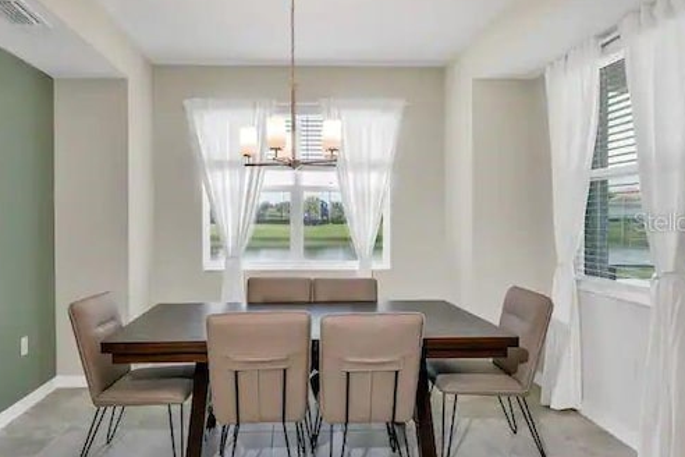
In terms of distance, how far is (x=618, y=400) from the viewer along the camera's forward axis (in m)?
3.52

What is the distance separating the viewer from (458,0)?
142 inches

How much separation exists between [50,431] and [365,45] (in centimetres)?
348

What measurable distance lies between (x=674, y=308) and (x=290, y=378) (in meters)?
1.82

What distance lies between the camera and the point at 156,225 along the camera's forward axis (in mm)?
4920

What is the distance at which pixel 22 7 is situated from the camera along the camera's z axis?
2771 mm

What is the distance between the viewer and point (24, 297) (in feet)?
12.3

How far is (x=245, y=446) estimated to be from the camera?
3.18 metres

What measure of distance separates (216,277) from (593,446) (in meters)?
3.12

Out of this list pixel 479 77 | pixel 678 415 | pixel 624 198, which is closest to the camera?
pixel 678 415

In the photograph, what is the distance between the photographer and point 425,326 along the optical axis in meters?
2.93

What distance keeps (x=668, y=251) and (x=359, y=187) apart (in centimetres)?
257

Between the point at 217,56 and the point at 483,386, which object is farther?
the point at 217,56

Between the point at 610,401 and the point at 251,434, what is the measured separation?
7.20 feet

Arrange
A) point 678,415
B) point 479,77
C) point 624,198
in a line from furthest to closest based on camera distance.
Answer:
point 479,77 → point 624,198 → point 678,415

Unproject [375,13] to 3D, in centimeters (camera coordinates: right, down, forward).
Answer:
(21, -143, 377)

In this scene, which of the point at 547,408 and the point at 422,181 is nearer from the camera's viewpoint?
the point at 547,408

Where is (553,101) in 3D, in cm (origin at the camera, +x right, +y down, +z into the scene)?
(147, -90, 408)

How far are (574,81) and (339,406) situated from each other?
8.61 feet

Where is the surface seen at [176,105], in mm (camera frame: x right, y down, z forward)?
(-1467, -1086, 4894)

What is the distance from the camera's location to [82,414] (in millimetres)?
3683

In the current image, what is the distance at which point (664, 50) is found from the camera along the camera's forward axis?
2890 millimetres
